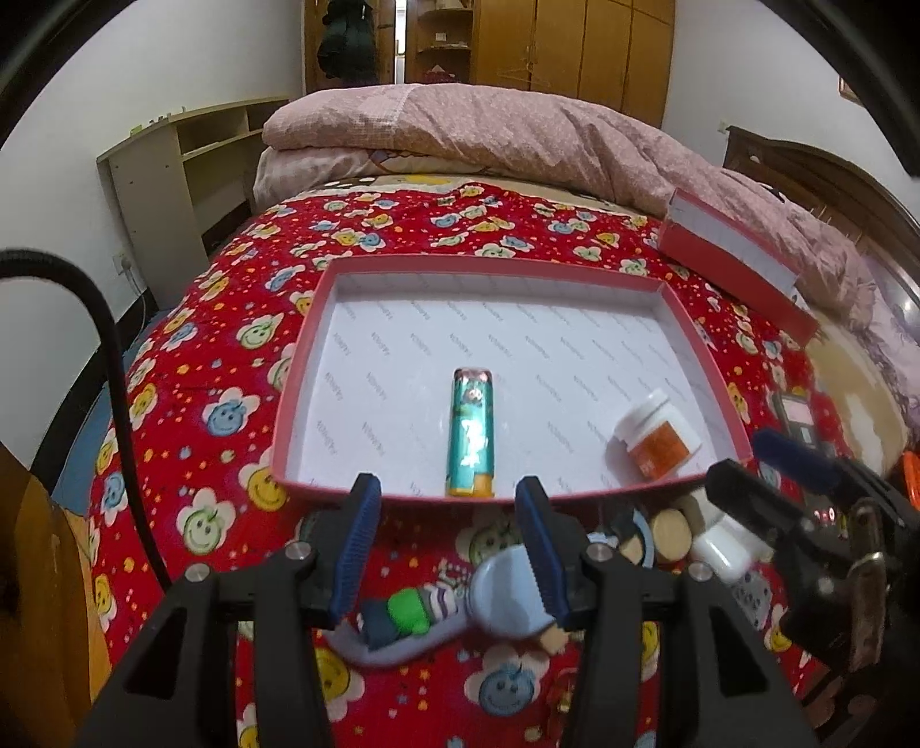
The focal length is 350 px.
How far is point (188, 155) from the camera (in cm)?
75.0
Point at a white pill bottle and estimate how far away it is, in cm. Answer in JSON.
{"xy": [656, 436], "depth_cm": 16.6}
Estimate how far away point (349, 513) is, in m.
0.09
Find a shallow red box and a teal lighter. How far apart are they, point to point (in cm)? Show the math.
Shallow red box: pixel (299, 369), depth ≈ 18.9 cm
Teal lighter: pixel (472, 431), depth ≈ 18.7 cm
Offset in the image plane ≈ 10.3 cm
Depth offset = 18.9 - 18.7 = 0.2 cm
Straight-line distance = sqrt(offset in the image plane^2 + depth offset^2) = sqrt(10.3^2 + 0.2^2) = 10.3 cm
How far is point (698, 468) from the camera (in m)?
0.19
